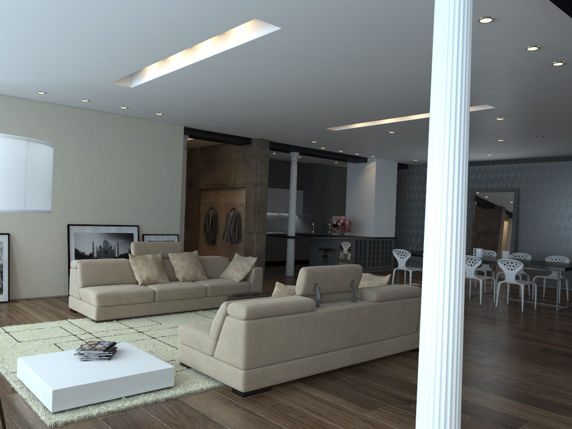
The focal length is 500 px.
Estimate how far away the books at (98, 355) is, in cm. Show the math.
Endpoints: (80, 356), (116, 350)
Physical size ≈ 29.8 cm
Size in pixels = √((116 - 80)² + (356 - 350)²) = 36 px
Distance = focal length · physical size / size in pixels = 500 · 29.8 / 36 = 413.9 cm
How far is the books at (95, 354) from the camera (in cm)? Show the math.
Endpoints: (73, 354), (117, 348)
Physical size ≈ 36.2 cm
Size in pixels = √((117 - 73)² + (354 - 348)²) = 44 px
Distance = focal length · physical size / size in pixels = 500 · 36.2 / 44 = 411.4 cm
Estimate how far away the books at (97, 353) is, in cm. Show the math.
Endpoints: (82, 356), (116, 350)
Physical size ≈ 28.5 cm
Size in pixels = √((116 - 82)² + (356 - 350)²) = 35 px
Distance = focal length · physical size / size in pixels = 500 · 28.5 / 35 = 407.1 cm
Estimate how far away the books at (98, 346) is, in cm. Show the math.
Endpoints: (76, 351), (116, 342)
Physical size ≈ 33.7 cm
Size in pixels = √((116 - 76)² + (351 - 342)²) = 41 px
Distance = focal length · physical size / size in pixels = 500 · 33.7 / 41 = 411.0 cm
